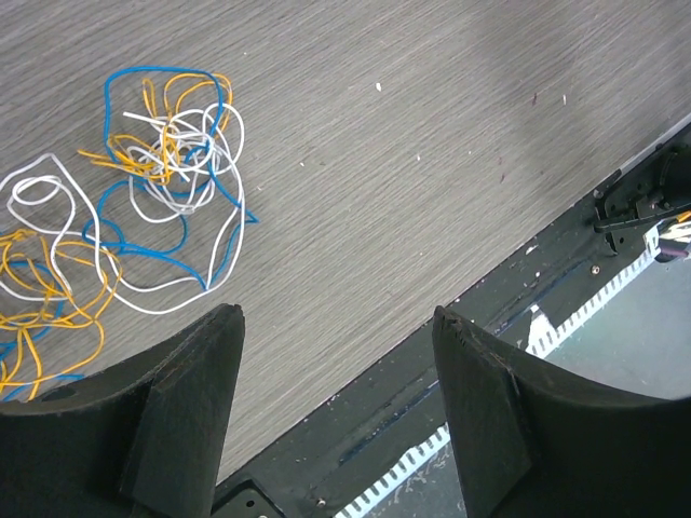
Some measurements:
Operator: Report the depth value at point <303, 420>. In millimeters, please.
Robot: 346 mm
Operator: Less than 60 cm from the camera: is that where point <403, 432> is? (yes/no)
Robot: Yes
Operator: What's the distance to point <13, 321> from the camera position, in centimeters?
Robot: 25.1 cm
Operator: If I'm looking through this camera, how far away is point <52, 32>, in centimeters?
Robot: 22.8 cm
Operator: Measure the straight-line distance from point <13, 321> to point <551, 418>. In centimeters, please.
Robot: 29.7 cm
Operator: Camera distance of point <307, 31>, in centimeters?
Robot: 27.9 cm
